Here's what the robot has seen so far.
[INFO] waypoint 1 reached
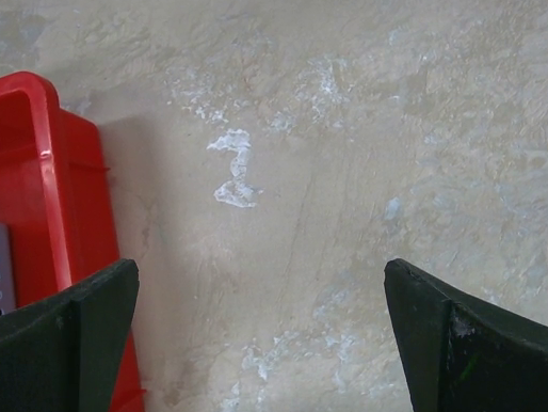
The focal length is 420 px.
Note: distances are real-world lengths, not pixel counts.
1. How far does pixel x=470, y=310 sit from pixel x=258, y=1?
A string stretched from pixel x=258, y=1 to pixel x=470, y=310 would measure 28.7 cm.
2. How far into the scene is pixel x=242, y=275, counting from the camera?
The z-distance from the camera to pixel x=242, y=275 is 31.1 cm.
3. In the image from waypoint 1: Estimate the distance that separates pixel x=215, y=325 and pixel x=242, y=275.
From pixel x=215, y=325 to pixel x=242, y=275 it is 4.4 cm.
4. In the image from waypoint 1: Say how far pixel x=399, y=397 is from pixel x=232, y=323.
The 3D distance between pixel x=399, y=397 and pixel x=232, y=323 comes to 12.8 cm.
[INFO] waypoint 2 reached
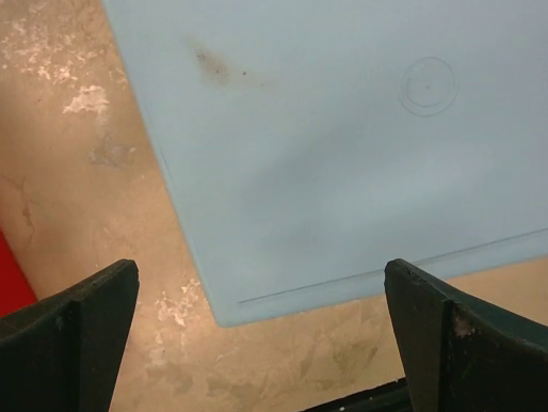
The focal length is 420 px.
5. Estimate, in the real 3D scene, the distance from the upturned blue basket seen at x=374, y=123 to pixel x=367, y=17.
Going straight from the upturned blue basket seen at x=374, y=123 to pixel x=367, y=17 covers 4.5 cm.
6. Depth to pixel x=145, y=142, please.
Pixel x=145, y=142 lies at roughly 29.0 cm from the camera.
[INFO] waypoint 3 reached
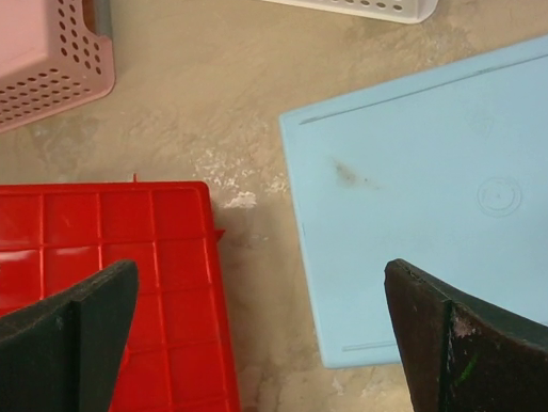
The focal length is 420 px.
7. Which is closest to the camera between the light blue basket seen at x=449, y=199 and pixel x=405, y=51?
Between pixel x=405, y=51 and the light blue basket seen at x=449, y=199, the nearer to the camera turns out to be the light blue basket seen at x=449, y=199.
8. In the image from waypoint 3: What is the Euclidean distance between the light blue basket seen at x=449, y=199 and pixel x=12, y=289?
Taking depth into account, the light blue basket seen at x=449, y=199 and pixel x=12, y=289 are 29.8 cm apart.
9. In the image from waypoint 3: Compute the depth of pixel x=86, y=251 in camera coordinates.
The distance between the lens and pixel x=86, y=251 is 30.0 cm.
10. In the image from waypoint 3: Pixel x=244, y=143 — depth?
Pixel x=244, y=143 is at a depth of 41.8 cm.
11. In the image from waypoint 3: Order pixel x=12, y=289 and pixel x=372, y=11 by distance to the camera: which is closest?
Out of pixel x=12, y=289 and pixel x=372, y=11, closest to the camera is pixel x=12, y=289.
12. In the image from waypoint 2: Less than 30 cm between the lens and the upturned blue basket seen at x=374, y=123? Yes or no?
Yes
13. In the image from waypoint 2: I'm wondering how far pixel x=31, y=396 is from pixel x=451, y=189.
A string stretched from pixel x=451, y=189 to pixel x=31, y=396 would measure 18.6 cm.
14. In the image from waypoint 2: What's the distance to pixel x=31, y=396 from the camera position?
From the lens, pixel x=31, y=396 is about 8.2 cm away.
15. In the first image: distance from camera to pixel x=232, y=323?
The depth at pixel x=232, y=323 is 31.1 cm.
